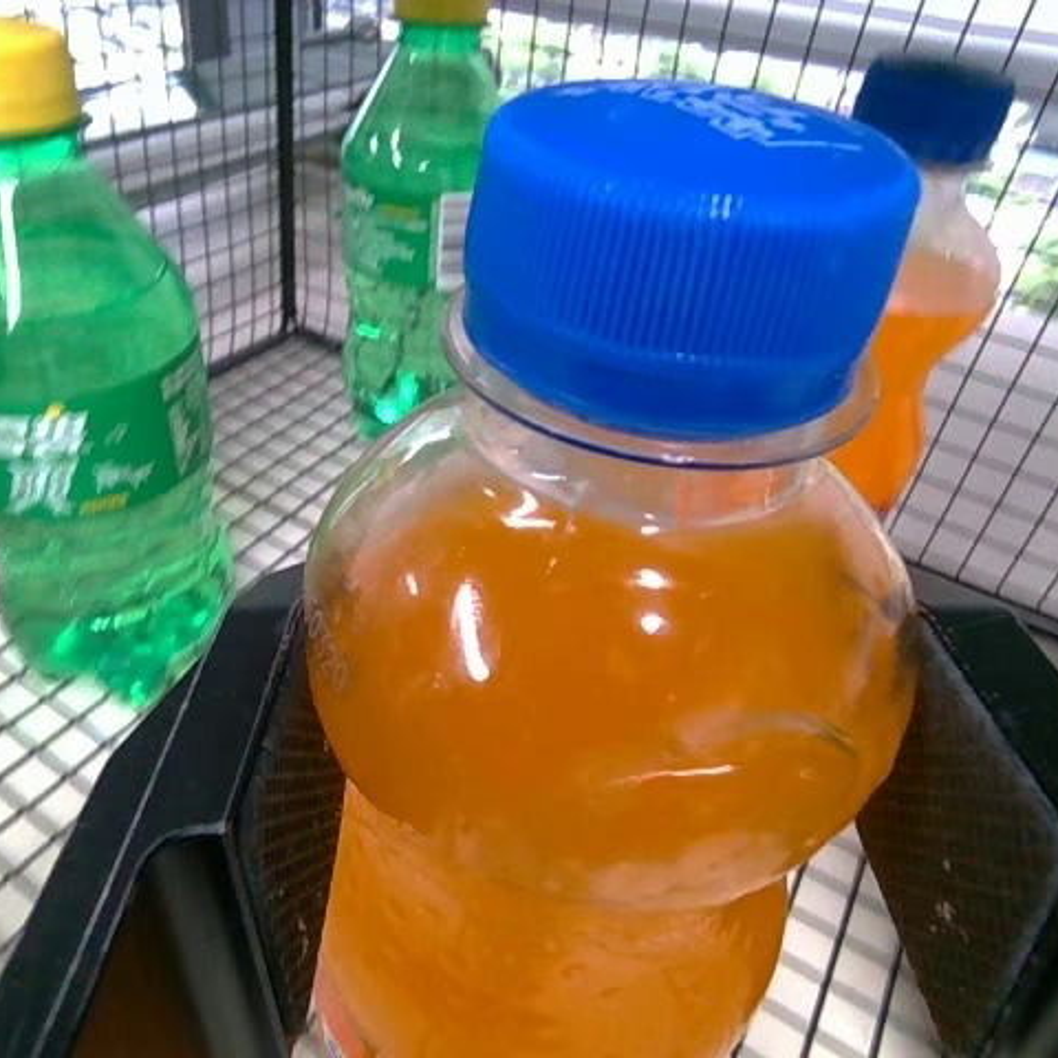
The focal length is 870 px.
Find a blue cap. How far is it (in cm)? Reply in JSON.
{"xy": [616, 197], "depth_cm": 5.3}
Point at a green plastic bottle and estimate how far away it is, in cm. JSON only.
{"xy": [419, 122], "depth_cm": 27.8}
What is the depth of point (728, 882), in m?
0.07
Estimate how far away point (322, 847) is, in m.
0.08
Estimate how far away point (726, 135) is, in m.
0.06
